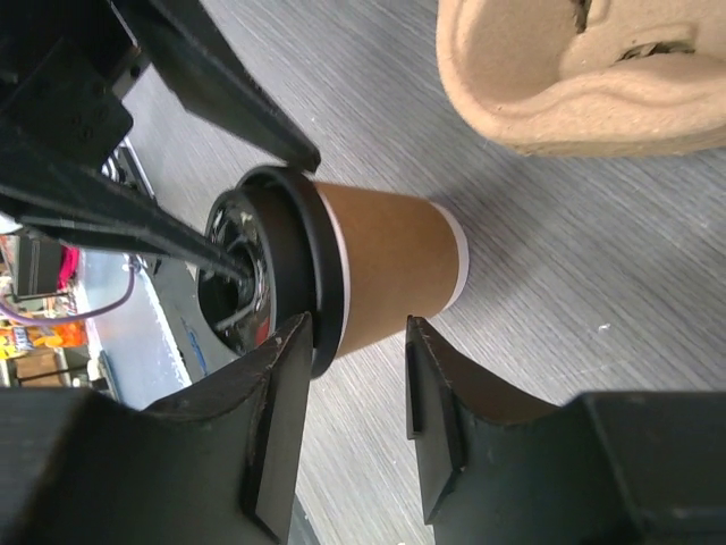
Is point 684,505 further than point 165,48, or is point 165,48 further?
point 165,48

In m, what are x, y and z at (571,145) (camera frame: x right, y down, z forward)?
(0.056, -0.034, 0.119)

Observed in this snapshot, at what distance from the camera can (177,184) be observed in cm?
49.7

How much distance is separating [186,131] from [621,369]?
0.450 m

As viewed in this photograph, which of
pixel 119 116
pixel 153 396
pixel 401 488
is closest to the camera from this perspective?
pixel 119 116

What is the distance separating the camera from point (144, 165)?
1.885 ft

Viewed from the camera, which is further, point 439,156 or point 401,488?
point 401,488

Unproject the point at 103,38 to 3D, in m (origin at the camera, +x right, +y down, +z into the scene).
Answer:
(-0.099, -0.089, 0.167)

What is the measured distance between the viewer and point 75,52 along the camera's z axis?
15.0cm

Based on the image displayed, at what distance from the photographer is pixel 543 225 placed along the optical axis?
190mm

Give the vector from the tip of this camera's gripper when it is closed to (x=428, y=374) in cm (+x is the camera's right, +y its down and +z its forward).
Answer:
(1.6, 0.4, -5.4)

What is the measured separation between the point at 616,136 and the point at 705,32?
0.053m

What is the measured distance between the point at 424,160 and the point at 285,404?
0.168 metres

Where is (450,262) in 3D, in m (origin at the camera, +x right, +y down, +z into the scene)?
(0.039, -0.004, 0.204)

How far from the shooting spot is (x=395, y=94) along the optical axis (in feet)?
0.801

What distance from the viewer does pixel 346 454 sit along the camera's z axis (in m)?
0.310

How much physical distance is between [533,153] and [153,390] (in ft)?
2.105

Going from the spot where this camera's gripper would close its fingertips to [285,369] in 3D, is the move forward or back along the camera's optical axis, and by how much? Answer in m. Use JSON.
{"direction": "back", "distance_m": 0.050}

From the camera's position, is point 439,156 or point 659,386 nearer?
point 659,386

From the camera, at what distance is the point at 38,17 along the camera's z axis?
135 millimetres

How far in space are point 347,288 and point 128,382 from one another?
28.16 inches

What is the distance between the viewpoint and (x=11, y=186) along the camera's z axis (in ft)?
0.396

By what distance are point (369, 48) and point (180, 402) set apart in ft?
0.784

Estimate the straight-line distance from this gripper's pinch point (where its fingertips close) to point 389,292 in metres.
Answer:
0.026

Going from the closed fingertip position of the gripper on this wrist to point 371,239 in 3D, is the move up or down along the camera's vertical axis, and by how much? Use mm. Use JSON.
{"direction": "up", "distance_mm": 30}

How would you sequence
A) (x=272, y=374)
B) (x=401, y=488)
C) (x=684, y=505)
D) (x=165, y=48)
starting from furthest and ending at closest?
(x=401, y=488), (x=165, y=48), (x=272, y=374), (x=684, y=505)

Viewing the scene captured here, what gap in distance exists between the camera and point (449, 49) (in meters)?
0.140
